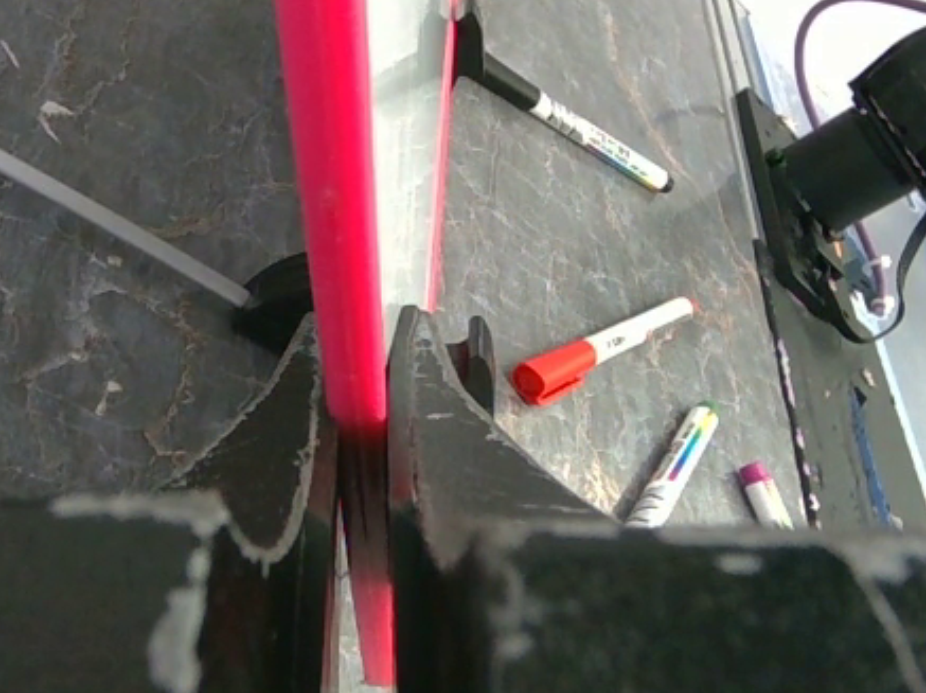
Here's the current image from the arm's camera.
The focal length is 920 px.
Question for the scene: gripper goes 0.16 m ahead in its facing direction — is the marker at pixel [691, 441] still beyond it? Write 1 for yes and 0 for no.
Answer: 0
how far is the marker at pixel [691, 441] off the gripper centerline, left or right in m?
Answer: 0.11 m to the right
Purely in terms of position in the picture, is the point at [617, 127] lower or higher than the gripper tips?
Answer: higher
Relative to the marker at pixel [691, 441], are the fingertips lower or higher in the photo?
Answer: higher
